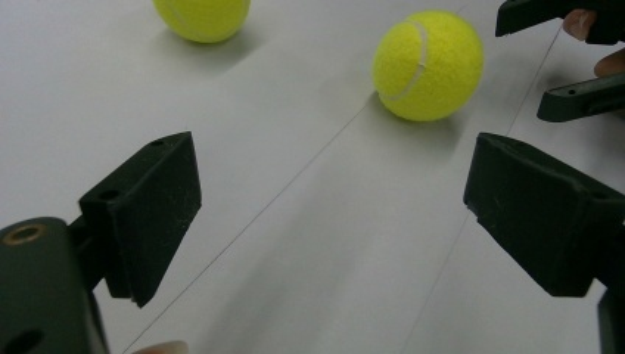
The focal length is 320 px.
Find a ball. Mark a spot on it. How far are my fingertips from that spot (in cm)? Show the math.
Where the fingertips would meet: pixel (326, 163), depth ≈ 10.8 cm
Ball: pixel (428, 65), depth ≈ 17.5 cm
Forward = object depth − fingertip depth = 17.5 − 10.8 = 6.7 cm
Right of the fingertips ≈ 5.9 cm
Down from the fingertips ≈ -5.7 cm
Total distance = √(forward² + right² + down²) = √(6.7² + 5.9² + (-5.7)²) = 10.6 cm
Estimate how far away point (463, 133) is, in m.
0.227
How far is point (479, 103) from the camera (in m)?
0.248
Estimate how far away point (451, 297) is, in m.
0.158
